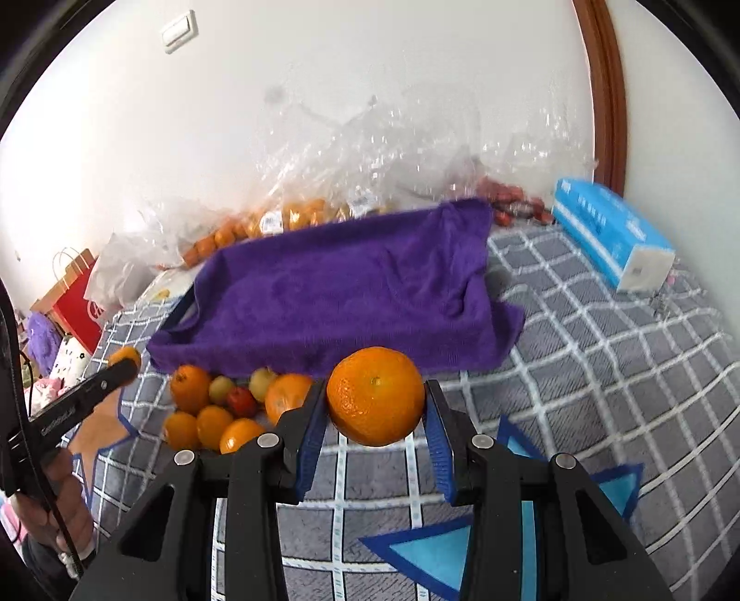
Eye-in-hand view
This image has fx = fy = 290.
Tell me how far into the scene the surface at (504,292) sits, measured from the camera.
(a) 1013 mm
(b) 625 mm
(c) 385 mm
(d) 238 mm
d
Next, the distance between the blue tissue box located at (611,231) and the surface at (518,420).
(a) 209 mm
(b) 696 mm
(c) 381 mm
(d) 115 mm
a
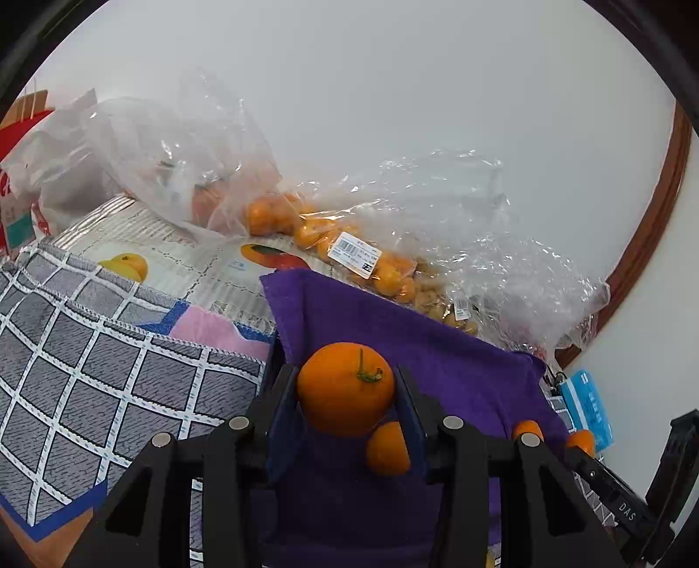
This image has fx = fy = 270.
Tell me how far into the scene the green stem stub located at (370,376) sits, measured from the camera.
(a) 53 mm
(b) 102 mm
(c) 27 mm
b
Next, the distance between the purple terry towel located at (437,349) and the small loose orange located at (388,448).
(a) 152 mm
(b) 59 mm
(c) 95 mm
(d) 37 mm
a
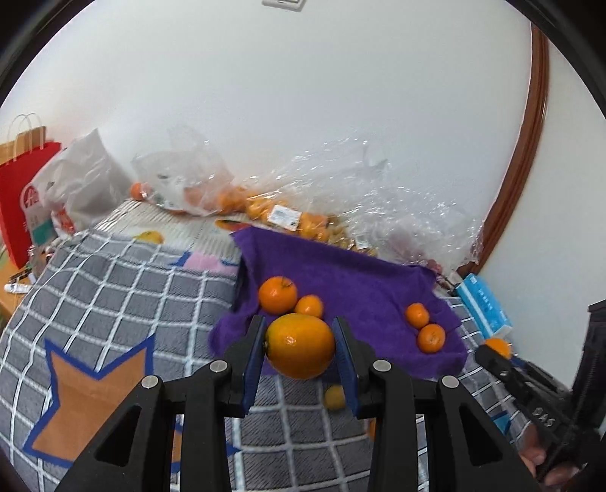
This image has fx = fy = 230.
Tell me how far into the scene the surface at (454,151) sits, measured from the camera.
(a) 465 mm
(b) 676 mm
a
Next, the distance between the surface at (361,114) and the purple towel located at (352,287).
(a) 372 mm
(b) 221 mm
a
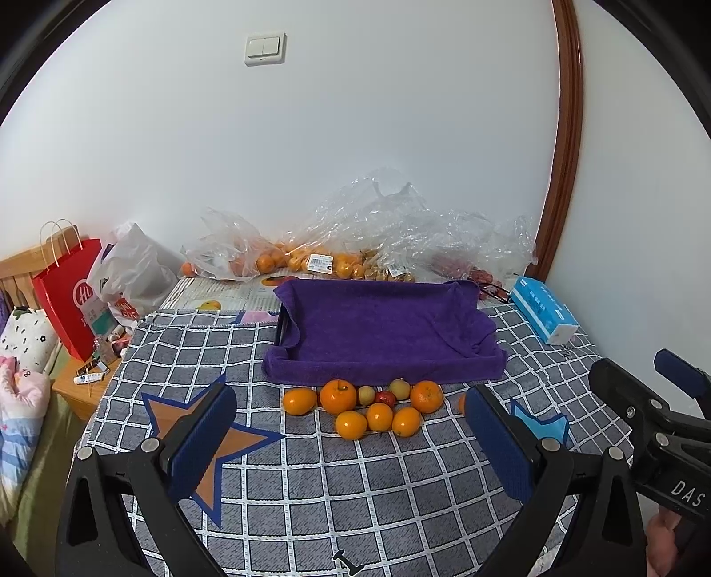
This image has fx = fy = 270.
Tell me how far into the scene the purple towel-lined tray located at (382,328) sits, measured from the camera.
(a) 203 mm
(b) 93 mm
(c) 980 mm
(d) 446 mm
d
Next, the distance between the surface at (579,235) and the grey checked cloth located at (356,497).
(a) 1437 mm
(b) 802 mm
b
